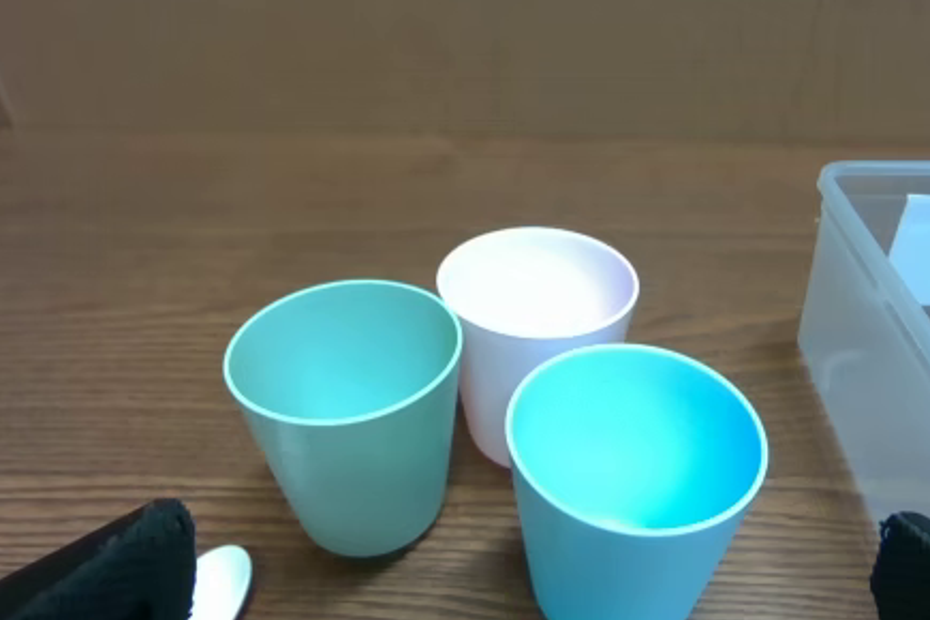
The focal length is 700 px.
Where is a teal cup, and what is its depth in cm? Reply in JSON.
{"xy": [341, 355], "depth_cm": 27.6}
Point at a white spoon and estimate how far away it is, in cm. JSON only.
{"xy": [223, 565], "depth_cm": 25.0}
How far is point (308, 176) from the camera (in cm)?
52.4
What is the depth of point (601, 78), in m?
0.562
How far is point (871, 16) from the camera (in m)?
0.539
